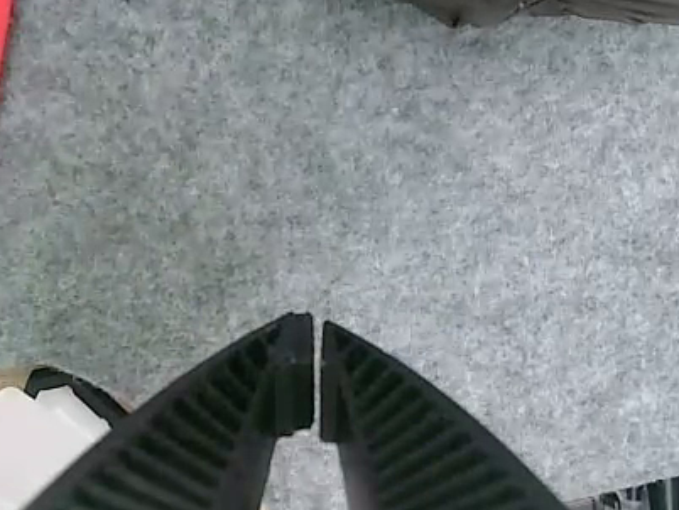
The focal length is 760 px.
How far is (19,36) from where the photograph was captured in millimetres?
215

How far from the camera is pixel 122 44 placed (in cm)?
21.9

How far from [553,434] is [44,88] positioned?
207mm

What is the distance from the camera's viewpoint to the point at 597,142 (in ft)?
0.81

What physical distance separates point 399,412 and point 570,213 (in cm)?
16.5

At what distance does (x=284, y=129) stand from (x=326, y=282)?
5.2cm

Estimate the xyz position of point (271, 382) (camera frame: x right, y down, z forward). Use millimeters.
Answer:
(-10, 19, 118)

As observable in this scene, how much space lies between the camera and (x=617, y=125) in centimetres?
24.7

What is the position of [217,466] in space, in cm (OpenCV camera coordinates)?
(-1.5, 2.7, 9.8)

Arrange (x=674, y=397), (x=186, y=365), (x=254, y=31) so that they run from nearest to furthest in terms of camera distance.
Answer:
1. (x=254, y=31)
2. (x=186, y=365)
3. (x=674, y=397)

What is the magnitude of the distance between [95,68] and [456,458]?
169 millimetres

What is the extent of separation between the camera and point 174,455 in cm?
9.9

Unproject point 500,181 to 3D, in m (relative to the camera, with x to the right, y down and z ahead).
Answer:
(0.053, -0.024, 0.248)

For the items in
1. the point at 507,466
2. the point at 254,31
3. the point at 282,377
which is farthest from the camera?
the point at 254,31

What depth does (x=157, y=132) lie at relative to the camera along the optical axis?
0.23m

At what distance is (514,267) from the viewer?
0.847 ft

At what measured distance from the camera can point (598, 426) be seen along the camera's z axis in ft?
0.93

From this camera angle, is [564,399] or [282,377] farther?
[564,399]

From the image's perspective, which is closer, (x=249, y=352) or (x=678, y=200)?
(x=249, y=352)

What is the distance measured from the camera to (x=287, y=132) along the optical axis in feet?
0.76

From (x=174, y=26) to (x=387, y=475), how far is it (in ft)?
0.53

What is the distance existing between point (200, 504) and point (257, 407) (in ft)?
0.07
